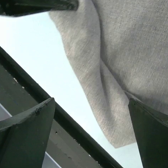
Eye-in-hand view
Checking: how far is the surface at (31,109) from my camera right now (millimeters)? A rough figure will do. Leave out the unit.
=> 111
Is the surface at (162,121) farther from the camera than the napkin at (148,52), or is it the other way around?
=> napkin at (148,52)
i need the depth for the surface at (153,101)
(in millimeters) A rough figure will do. Leave out the unit.
=> 196
farther from camera: the surface at (56,86) or the dark bar at (31,90)?
=> dark bar at (31,90)
The dark bar at (31,90) from the napkin at (148,52), distance (millimeters)? A rough figure will do. Leave out the unit.
=> 257
Find the depth of the surface at (37,55). (in millimeters) A rough figure will do. Leave out the unit.
=> 271
please estimate depth for the surface at (131,36)
(in millimeters) A rough figure will do. Leave out the unit.
=> 180
Estimate how far from the lens the surface at (116,57) is. (in millimeters) A rough figure will do. Leave out the unit.
=> 200
